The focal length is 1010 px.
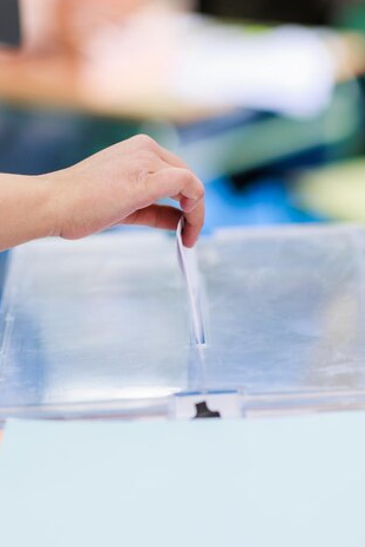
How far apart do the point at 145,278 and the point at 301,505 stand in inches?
15.1

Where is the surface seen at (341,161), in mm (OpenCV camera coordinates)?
(576, -406, 3666)

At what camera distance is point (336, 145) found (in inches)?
143

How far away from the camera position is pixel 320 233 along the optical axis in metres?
1.07

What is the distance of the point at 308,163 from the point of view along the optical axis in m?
3.63

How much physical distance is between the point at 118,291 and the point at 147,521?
1.14ft

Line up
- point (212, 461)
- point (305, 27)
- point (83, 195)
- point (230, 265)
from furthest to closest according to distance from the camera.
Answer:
point (305, 27)
point (230, 265)
point (83, 195)
point (212, 461)

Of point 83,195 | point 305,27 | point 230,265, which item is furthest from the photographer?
point 305,27

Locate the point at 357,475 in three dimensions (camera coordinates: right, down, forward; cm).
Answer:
(12, 13, 67)

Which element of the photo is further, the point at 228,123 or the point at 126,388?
the point at 228,123

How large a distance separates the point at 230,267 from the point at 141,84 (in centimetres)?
211

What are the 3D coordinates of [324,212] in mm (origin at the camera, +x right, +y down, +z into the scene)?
(489, -212, 3498)

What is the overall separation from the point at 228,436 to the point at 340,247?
37cm

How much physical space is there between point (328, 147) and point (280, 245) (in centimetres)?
265

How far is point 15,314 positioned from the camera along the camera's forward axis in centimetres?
90

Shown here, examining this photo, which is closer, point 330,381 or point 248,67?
point 330,381

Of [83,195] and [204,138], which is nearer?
[83,195]

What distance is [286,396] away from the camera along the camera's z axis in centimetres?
73

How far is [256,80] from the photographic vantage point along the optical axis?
9.92 feet

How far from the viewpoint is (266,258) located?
40.0 inches

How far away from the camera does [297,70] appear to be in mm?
3157

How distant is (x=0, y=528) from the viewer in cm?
63

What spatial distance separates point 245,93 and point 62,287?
7.21ft
